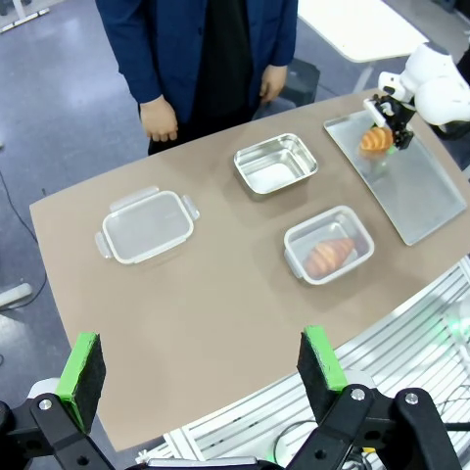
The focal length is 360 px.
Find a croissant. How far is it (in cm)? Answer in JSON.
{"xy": [329, 255], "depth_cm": 72.0}
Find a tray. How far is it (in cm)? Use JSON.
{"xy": [409, 183], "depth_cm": 86.0}
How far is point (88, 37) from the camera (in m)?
2.369
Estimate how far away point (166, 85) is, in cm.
78.4
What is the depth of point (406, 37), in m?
1.177
